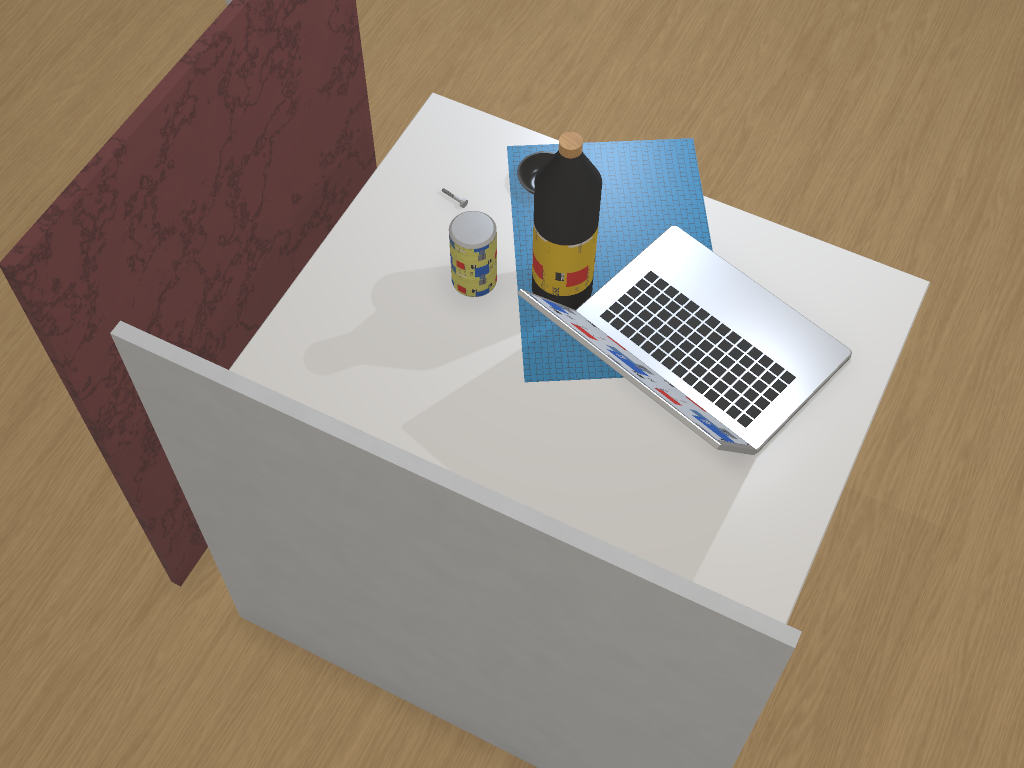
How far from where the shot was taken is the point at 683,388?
5.919 ft

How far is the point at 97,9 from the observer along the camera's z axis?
10.067 feet

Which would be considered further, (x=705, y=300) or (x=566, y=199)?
(x=705, y=300)

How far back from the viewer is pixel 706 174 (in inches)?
110.69

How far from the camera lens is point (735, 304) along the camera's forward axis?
6.162ft

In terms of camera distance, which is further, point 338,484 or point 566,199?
point 566,199

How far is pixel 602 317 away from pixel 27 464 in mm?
1199

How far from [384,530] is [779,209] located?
1.454m

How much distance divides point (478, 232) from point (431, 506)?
18.54 inches

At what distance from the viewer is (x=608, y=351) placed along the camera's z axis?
5.512ft

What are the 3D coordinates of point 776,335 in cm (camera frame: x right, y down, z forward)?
(37.2, -6.8, 185.1)

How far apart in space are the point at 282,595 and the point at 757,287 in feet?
2.845

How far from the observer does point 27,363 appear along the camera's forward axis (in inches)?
100.58

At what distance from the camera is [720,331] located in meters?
1.853

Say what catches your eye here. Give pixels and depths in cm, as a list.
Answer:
- can (473, 253): 180.6 cm

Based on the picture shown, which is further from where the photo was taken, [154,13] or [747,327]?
[154,13]

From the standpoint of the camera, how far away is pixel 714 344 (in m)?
1.842

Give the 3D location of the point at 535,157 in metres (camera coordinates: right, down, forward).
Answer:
(0.036, -0.346, 2.010)
